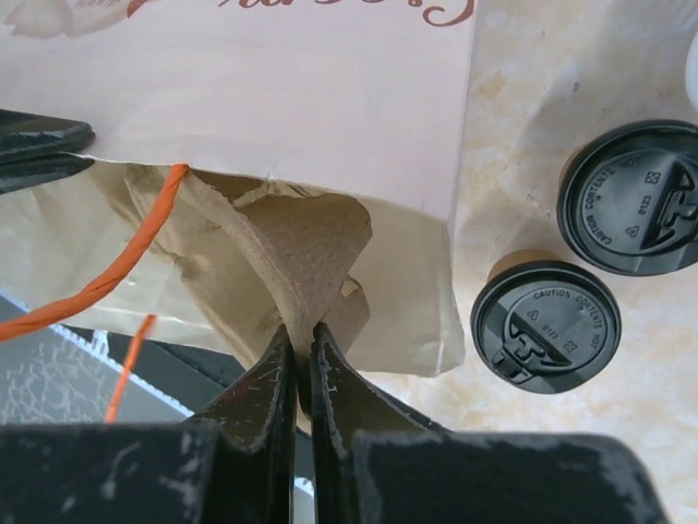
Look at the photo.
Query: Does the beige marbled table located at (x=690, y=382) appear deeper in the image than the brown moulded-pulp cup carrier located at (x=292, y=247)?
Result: yes
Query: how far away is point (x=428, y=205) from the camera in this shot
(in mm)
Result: 111 mm
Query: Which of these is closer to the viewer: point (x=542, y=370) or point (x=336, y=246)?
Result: point (x=336, y=246)
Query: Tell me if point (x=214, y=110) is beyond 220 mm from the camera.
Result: no
